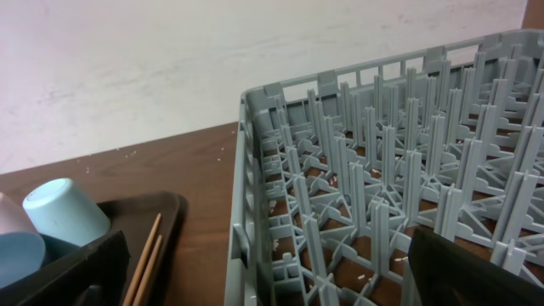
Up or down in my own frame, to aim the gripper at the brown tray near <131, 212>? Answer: down
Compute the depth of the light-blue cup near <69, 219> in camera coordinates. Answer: ~13.5 inches
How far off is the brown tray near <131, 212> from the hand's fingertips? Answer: ~14.8 inches
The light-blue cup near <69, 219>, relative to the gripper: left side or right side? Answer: left
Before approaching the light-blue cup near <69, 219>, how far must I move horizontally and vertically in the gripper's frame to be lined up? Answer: left: 9.9 inches, then down: 5.8 inches
